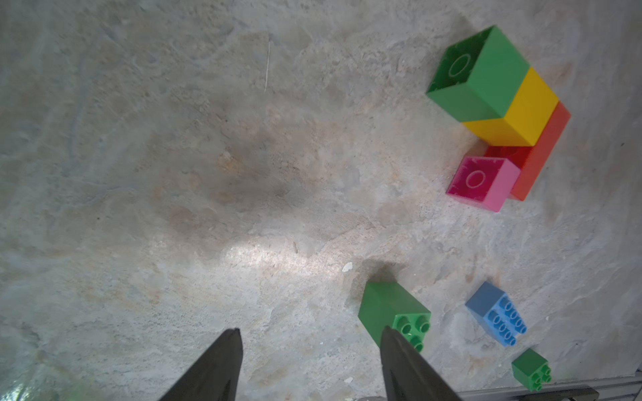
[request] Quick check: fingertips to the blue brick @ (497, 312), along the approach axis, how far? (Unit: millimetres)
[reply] 81
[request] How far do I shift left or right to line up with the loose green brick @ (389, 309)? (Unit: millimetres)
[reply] right: 53
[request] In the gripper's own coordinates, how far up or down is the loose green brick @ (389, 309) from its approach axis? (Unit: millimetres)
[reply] down: 39
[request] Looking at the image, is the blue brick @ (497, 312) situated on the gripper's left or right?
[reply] right
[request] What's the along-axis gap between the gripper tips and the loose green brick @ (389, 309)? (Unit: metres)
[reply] 0.047
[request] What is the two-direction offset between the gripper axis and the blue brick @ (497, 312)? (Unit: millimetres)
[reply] right: 170; down: 82
